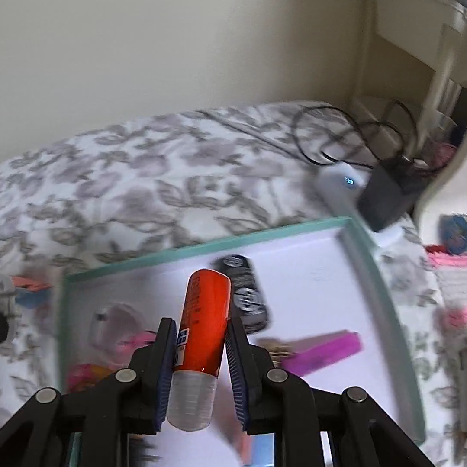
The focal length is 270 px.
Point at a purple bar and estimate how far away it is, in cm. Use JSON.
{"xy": [327, 351], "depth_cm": 18.5}
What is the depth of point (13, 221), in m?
0.332
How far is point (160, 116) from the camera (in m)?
0.414
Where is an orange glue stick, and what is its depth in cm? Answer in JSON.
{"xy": [204, 340], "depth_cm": 10.7}
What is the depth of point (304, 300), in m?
0.228
